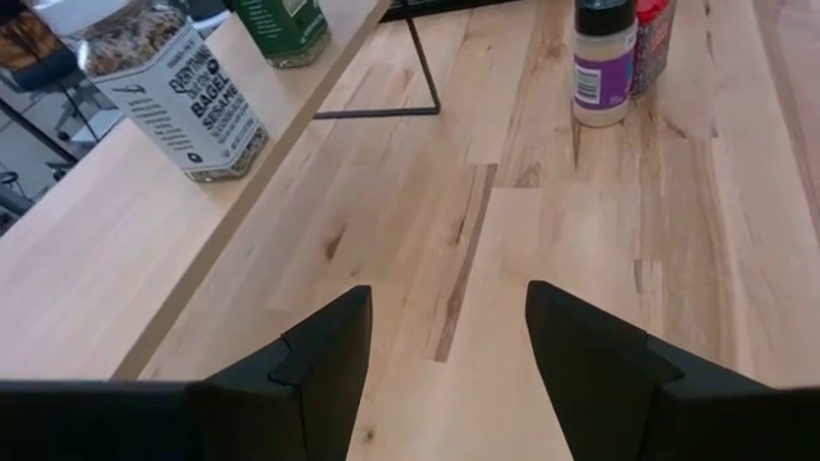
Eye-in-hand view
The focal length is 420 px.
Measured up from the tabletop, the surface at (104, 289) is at 5.8 in.
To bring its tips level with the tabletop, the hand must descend 7.1 in.
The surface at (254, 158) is 5.8 in above the tabletop.
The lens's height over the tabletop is 10.9 in.
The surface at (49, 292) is 5.8 in above the tabletop.
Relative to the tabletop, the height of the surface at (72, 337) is 5.8 in.
